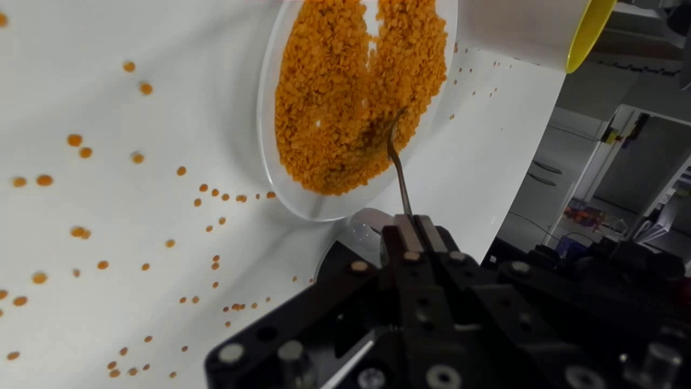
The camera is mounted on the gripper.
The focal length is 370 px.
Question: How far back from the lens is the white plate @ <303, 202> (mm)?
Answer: It's roughly 235 mm from the lens.

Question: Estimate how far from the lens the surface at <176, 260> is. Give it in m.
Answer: 0.197 m, roughly.

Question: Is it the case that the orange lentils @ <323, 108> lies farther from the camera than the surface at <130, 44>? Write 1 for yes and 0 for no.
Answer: 1

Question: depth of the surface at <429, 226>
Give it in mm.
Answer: The depth is 152 mm.

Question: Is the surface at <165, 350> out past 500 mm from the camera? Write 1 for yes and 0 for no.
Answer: 0

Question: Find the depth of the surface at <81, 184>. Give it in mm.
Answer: 145 mm from the camera.

